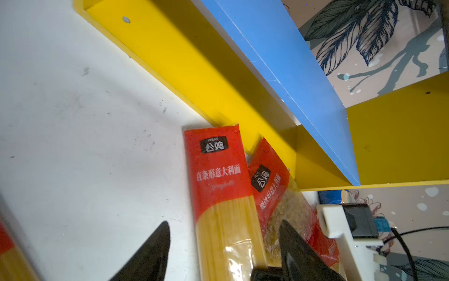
* **lateral move to align with the inner red pack at [219, 177] (meters):** left by 0.004
* **forward gap from the fingertips along the approach axis to the inner red pack at [219, 177] (meters):** 0.110
